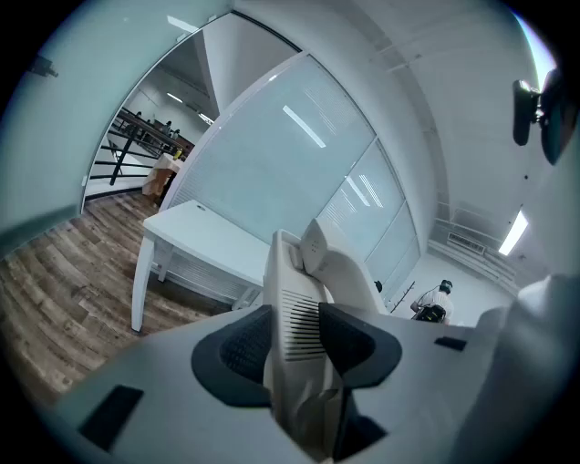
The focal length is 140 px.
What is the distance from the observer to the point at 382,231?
1.619m

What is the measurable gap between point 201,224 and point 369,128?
166.4 centimetres

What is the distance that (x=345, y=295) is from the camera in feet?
0.378

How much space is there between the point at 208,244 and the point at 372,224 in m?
1.666

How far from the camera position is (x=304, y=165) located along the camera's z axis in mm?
1024

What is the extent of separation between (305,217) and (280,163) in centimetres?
49.1

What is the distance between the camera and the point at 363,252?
5.291 ft

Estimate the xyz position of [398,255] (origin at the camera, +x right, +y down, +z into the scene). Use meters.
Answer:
(1.888, 0.412, 2.015)

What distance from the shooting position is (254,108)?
76.1 cm

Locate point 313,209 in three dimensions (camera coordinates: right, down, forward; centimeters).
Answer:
(20.3, -20.0, 118.0)

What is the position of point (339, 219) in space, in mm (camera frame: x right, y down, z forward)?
(492, -128, 1313)

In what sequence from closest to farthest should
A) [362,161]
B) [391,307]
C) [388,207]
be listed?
[362,161] < [388,207] < [391,307]

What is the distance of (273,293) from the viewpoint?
0.112 metres

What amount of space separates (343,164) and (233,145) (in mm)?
918

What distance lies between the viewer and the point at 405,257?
2168mm

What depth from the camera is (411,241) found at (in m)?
2.058

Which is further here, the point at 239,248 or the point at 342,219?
the point at 342,219

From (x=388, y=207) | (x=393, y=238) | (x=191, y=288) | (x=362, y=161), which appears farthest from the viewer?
(x=393, y=238)

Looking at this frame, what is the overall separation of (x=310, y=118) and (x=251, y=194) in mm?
772

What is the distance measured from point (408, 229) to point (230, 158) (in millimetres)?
2629

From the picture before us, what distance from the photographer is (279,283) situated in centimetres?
11.3

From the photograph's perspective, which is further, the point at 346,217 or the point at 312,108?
the point at 346,217

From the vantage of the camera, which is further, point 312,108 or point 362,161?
point 362,161
